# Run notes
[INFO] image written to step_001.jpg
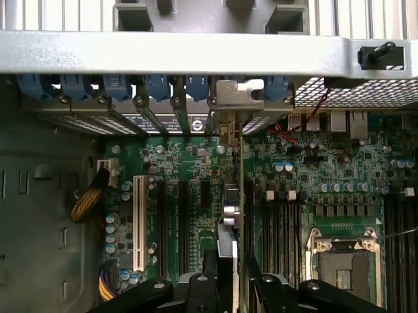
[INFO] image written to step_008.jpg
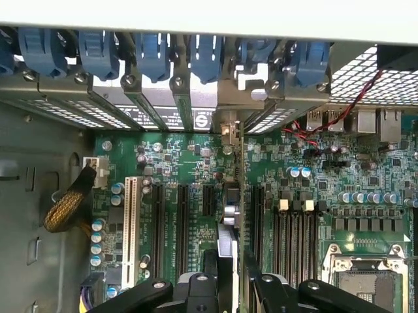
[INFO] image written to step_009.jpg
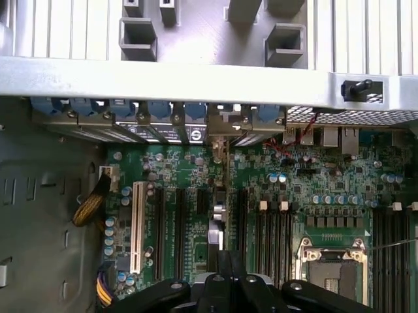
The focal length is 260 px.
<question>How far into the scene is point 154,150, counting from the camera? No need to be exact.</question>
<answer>~26 centimetres</answer>
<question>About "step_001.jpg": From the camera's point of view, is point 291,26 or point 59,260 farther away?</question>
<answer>Point 291,26</answer>
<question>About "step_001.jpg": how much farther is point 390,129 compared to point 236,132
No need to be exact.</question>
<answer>~11 centimetres</answer>
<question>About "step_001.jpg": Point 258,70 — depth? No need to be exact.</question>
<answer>~10 centimetres</answer>
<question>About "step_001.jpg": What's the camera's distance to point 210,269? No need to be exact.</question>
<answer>~11 centimetres</answer>
